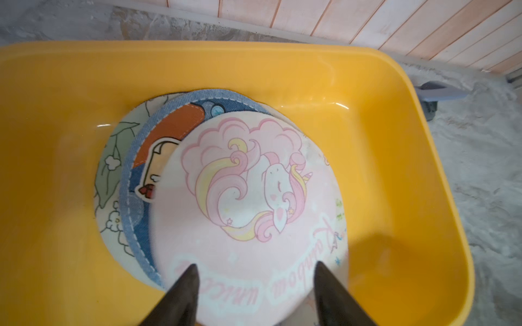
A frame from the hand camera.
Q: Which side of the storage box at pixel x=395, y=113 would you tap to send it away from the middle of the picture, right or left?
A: Left
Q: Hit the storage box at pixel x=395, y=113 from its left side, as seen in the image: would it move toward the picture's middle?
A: No
